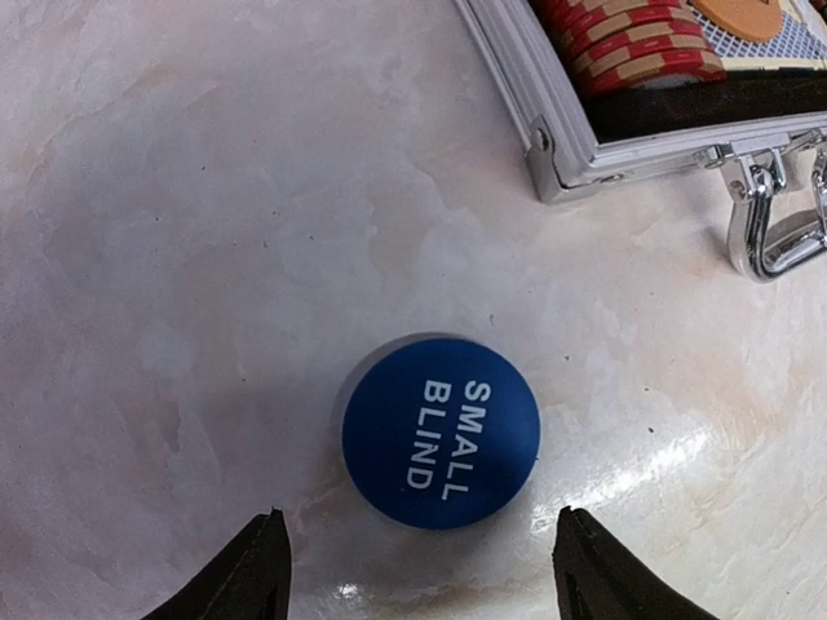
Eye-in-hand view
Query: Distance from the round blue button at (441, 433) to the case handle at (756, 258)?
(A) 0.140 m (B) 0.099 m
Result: B
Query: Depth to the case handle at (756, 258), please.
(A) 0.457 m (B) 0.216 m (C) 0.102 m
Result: C
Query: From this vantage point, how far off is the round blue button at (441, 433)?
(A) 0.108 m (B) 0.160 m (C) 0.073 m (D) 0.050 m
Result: A
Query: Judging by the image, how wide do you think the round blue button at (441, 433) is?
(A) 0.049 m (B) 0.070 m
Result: A
